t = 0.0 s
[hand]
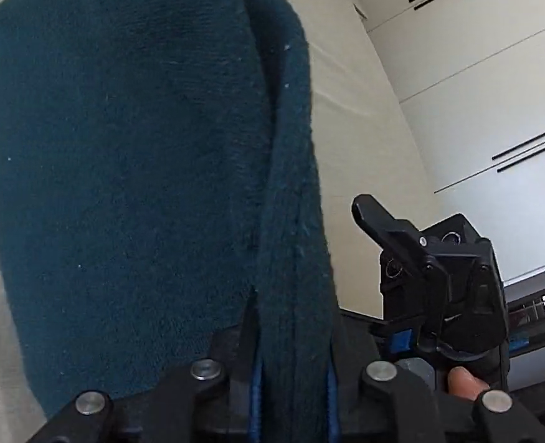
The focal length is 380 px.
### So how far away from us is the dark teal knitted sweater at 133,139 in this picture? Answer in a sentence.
Relative to the camera, the dark teal knitted sweater at 133,139 sits at a depth of 130 millimeters.

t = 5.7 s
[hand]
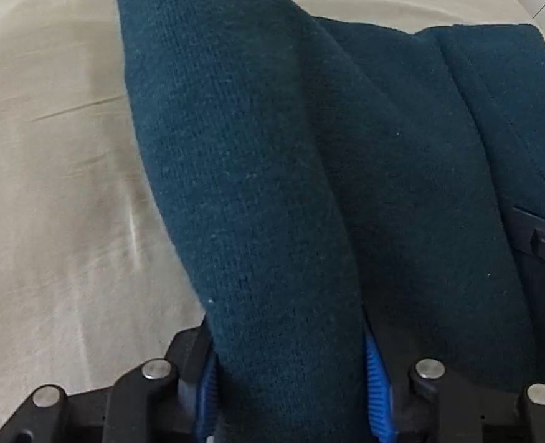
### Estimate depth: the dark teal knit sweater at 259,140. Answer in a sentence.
In this image, the depth of the dark teal knit sweater at 259,140 is roughly 86 millimeters.

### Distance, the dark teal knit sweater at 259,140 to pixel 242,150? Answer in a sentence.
The actual distance between the dark teal knit sweater at 259,140 and pixel 242,150 is close to 5 millimeters.

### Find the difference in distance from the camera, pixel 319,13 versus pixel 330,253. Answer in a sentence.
The camera's distance to pixel 319,13 is greater than its distance to pixel 330,253 by 219 millimeters.

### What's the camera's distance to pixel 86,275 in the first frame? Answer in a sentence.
The photo places pixel 86,275 in the first frame at a depth of 141 millimeters.

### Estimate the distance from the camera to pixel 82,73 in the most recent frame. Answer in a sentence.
The z-distance from the camera to pixel 82,73 in the most recent frame is 202 millimeters.

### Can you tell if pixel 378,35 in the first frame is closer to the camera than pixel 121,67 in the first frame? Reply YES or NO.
NO

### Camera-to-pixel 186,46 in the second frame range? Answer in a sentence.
Pixel 186,46 in the second frame has a depth from the camera of 86 millimeters.

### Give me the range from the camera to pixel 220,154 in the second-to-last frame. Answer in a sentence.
Along the camera's viewing axis, pixel 220,154 in the second-to-last frame is 119 millimeters out.

